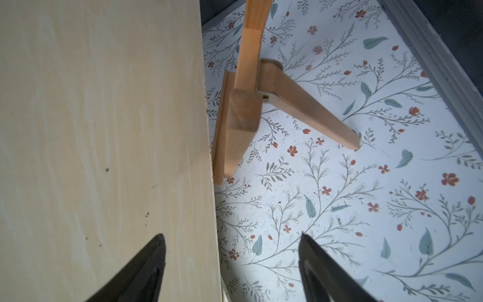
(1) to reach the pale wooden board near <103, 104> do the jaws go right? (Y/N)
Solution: N
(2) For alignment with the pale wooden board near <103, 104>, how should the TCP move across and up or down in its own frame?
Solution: Move the gripper 4.2 inches to the left and 2.2 inches up.
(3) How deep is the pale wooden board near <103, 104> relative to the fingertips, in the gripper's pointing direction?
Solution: It's 2.9 inches.
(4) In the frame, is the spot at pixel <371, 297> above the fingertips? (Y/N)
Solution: N.
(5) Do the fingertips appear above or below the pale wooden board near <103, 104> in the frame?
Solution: In the frame, the fingertips are below the pale wooden board near <103, 104>.
